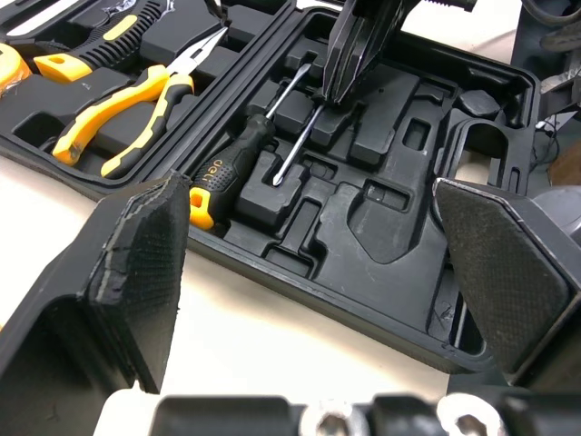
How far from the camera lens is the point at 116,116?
21.9cm

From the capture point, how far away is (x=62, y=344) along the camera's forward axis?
0.056 metres

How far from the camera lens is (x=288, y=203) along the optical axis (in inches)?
7.80

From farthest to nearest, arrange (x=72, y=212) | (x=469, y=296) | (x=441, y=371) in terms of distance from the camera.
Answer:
(x=72, y=212)
(x=441, y=371)
(x=469, y=296)

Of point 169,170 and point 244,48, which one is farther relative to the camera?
point 244,48

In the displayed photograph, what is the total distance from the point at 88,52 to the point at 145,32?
42 mm

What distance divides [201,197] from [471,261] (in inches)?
5.49

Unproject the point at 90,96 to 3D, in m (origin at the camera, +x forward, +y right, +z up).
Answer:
(0.219, -0.125, 0.075)

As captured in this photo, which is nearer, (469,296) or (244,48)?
(469,296)

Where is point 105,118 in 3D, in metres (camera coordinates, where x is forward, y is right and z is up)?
(0.216, -0.114, 0.060)

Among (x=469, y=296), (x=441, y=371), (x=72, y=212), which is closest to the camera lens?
(x=469, y=296)

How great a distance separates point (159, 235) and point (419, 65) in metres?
0.272

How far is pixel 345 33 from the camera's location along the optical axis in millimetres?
220

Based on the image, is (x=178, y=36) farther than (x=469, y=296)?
Yes

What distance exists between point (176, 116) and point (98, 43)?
0.088 metres

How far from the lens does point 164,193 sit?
0.262 ft

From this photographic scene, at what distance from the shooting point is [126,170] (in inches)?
7.76

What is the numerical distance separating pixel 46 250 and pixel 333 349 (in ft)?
0.586

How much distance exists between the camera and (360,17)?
221 mm

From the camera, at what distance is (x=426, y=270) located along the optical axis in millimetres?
181

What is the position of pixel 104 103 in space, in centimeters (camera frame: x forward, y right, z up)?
(21.6, -11.4, 7.0)

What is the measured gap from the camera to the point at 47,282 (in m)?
0.056

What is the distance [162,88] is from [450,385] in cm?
24.2
